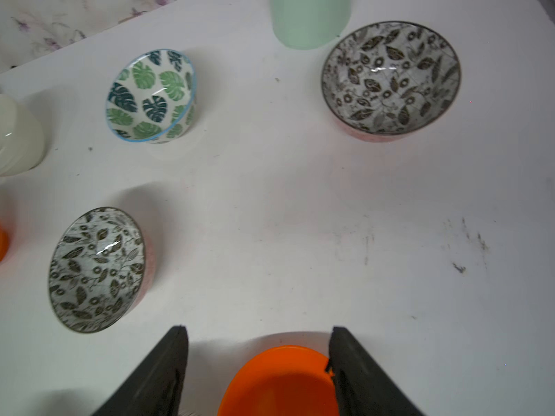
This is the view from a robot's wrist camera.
Query: Find the gripper displacement, left-right and up-down in the camera view, that aligns it with the orange bowl located at (282, 383).
(A) left: 2.7 centimetres, then up: 15.2 centimetres
(B) right: 2.7 centimetres, then up: 15.2 centimetres
(C) left: 2.7 centimetres, then down: 15.2 centimetres
(D) right: 2.7 centimetres, then down: 15.2 centimetres
Result: D
Query: What is the forward (approach-axis) distance from the jaw tips to the orange bowl located at (282, 383)?
(A) 12.8 centimetres
(B) 6.6 centimetres
Result: B
